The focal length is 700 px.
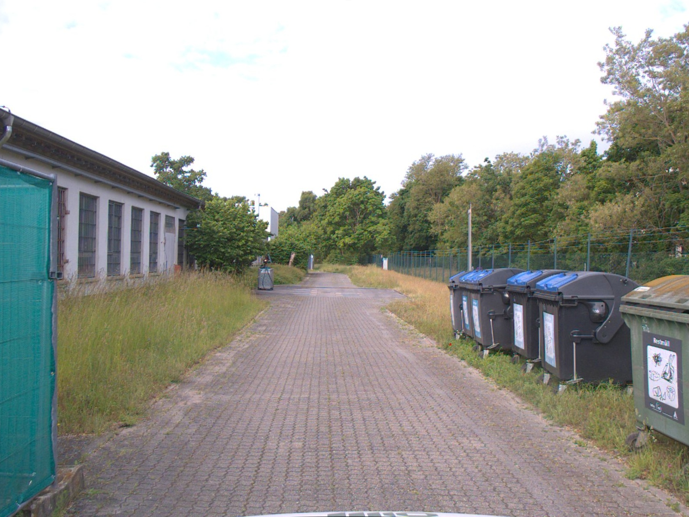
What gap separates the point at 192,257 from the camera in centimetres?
3487

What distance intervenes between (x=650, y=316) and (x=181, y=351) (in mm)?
7083

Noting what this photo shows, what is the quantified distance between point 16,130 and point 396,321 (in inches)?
442

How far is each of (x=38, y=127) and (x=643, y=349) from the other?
12603 mm

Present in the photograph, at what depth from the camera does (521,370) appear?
372 inches

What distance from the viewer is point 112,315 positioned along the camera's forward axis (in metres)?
9.75

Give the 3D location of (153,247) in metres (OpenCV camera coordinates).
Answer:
(-7.37, -0.42, 26.79)

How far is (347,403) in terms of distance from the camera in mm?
7810

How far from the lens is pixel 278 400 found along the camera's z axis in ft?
26.0

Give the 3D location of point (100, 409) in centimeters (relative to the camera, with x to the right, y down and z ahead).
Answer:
(-233, 137, 664)

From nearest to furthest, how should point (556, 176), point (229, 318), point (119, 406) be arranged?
point (119, 406)
point (229, 318)
point (556, 176)

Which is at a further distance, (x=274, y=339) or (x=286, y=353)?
(x=274, y=339)

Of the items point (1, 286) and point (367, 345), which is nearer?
point (1, 286)

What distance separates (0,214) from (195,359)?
7.16m

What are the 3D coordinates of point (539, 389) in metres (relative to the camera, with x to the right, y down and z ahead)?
(2.34, 1.50, 8.34)

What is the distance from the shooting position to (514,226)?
62.6 m

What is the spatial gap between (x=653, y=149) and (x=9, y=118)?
134 feet

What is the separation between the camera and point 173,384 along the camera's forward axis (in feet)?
28.9

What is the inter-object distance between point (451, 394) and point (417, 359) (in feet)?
10.3

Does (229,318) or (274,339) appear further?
(229,318)

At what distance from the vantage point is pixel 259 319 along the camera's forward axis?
19.9m

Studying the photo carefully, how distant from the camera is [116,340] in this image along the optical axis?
9113 mm

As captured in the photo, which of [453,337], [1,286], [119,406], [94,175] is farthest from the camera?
[94,175]
